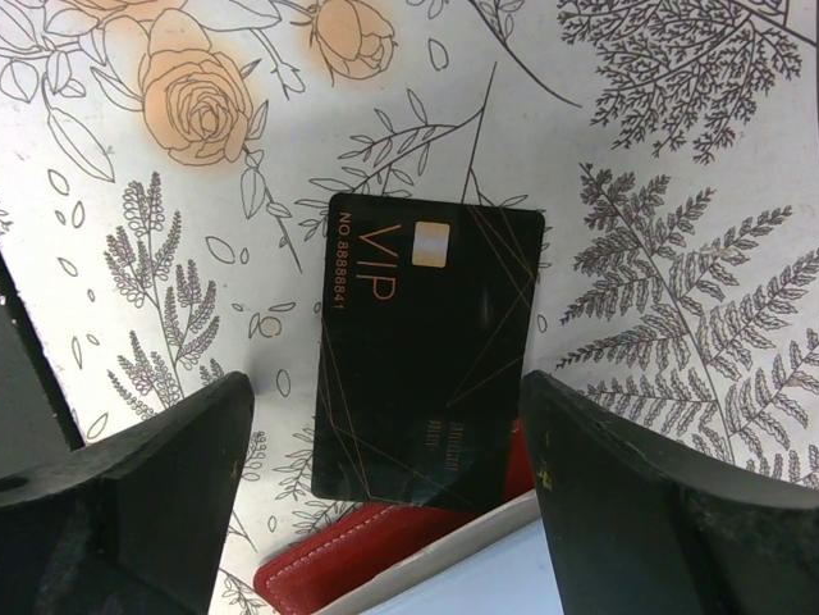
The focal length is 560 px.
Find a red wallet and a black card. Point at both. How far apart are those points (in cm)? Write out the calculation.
Red wallet: pixel (352, 570), depth: about 16.9 cm
Black card: pixel (429, 359), depth: about 14.9 cm
Gap across the image: about 7.0 cm
Depth gap = 16.9 - 14.9 = 2.0 cm
Distance = sqrt(gap across the image^2 + depth gap^2) = sqrt(7.0^2 + 2.0^2) = 7.3 cm
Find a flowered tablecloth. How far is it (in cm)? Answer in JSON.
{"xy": [710, 115], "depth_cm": 13.0}
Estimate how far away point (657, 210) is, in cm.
13.7
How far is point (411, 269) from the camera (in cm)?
14.1
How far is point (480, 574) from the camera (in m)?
0.158
